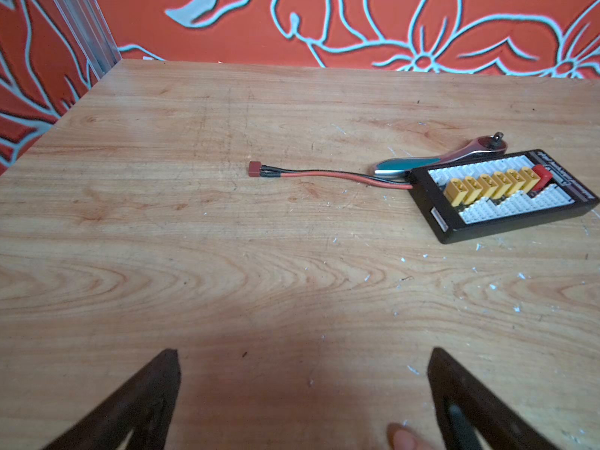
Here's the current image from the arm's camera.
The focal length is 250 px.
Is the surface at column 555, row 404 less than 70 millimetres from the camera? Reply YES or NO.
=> NO.
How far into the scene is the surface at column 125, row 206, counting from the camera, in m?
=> Depth: 0.221 metres.
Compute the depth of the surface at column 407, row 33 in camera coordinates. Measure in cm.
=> 36.5 centimetres or so.
